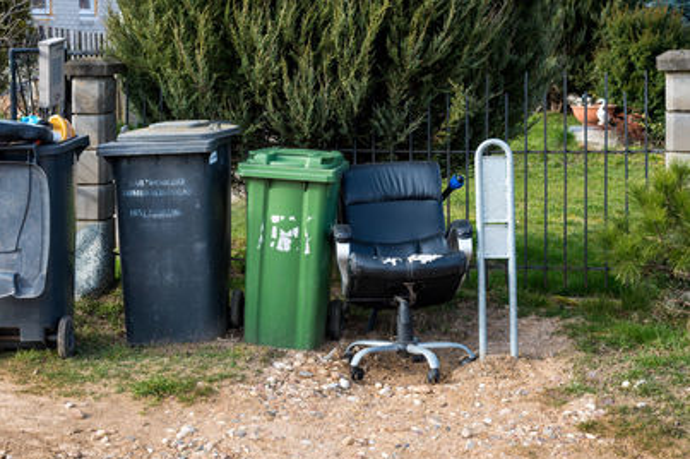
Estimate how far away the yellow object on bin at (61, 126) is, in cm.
646.5
